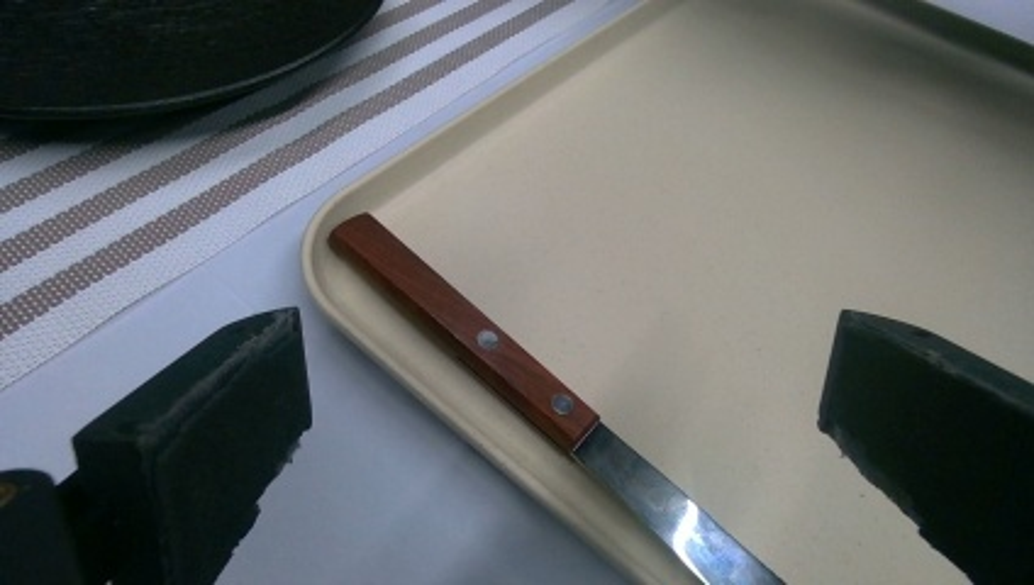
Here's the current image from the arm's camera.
the brown wooden handle, width
(in centimeters) Digits only.

1.4

What's the spatial distance between the knife at pixel (518,379) and the brown wooden handle at pixel (364,242) (centimeters)? Digits only.

6.5

